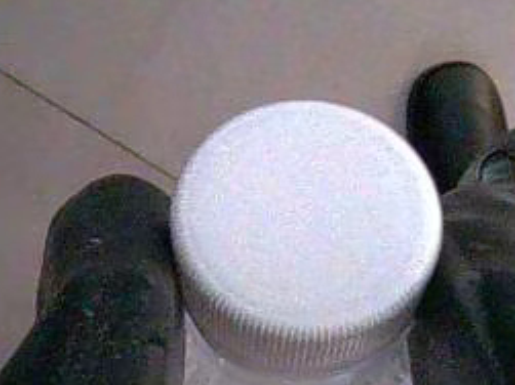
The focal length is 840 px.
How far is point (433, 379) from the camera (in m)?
0.09
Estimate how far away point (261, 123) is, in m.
0.09
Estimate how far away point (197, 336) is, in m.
0.09
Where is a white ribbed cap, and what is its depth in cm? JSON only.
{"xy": [304, 209], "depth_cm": 8.4}
